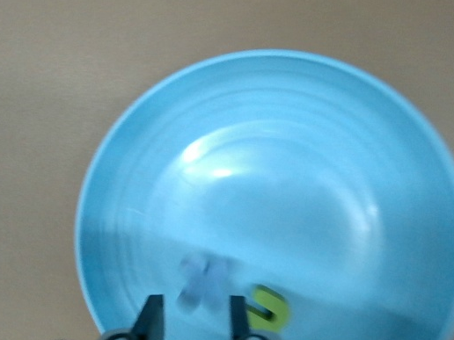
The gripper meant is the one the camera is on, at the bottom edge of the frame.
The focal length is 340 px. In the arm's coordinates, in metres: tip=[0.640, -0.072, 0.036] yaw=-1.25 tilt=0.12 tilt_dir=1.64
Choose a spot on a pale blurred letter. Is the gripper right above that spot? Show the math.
Pale blurred letter: pixel (203, 281)
Going straight down, the gripper lands at: (207, 299)
Error right in the picture ~ -0.002 m
Error up in the picture ~ 0.011 m
Picture right, in the arm's axes = (cos(yaw), sin(yaw)) = (cos(-1.25), sin(-1.25)) = (0.315, -0.949)
Picture up, in the arm's axes = (-sin(yaw), cos(yaw)) = (0.949, 0.315)
Move = error right * picture right + error up * picture up = -0.002 * (0.315, -0.949) + 0.011 * (0.949, 0.315) = (0.010, 0.005) m
Target = tip + move = (0.640, -0.072) + (0.010, 0.005) = (0.650, -0.067) m
Distance to move = sqrt(0.010**2 + 0.005**2) = 0.011 m
Lined up (within 0.02 m)? 0.011 < 0.02, so yes
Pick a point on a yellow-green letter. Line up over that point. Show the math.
Yellow-green letter: pixel (267, 307)
Going straight down, the gripper lands at: (207, 299)
Error right in the picture ~ 0.035 m
Error up in the picture ~ -0.002 m
Picture right, in the arm's axes = (cos(yaw), sin(yaw)) = (cos(-1.25), sin(-1.25)) = (0.315, -0.949)
Picture up, in the arm's axes = (-sin(yaw), cos(yaw)) = (0.949, 0.315)
Move = error right * picture right + error up * picture up = 0.035 * (0.315, -0.949) + (-0.002) * (0.949, 0.315) = (0.009, -0.034) m
Target = tip + move = (0.640, -0.072) + (0.009, -0.034) = (0.649, -0.106) m
Distance to move = sqrt(0.009**2 + (-0.034)**2) = 0.035 m
Lined up before the move (within 0.02 m)? 0.035 >= 0.02, so no
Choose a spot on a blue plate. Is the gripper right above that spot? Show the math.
Blue plate: pixel (284, 142)
Going straight down, the gripper lands at: (207, 299)
Error right in the picture ~ 0.046 m
Error up in the picture ~ 0.091 m
Picture right, in the arm's axes = (cos(yaw), sin(yaw)) = (cos(-1.25), sin(-1.25)) = (0.315, -0.949)
Picture up, in the arm's axes = (-sin(yaw), cos(yaw)) = (0.949, 0.315)
Move = error right * picture right + error up * picture up = 0.046 * (0.315, -0.949) + 0.091 * (0.949, 0.315) = (0.101, -0.015) m
Target = tip + move = (0.640, -0.072) + (0.101, -0.015) = (0.741, -0.087) m
Distance to move = sqrt(0.101**2 + (-0.015)**2) = 0.102 m
Lined up (within 0.02 m)? 0.102 >= 0.02, so no
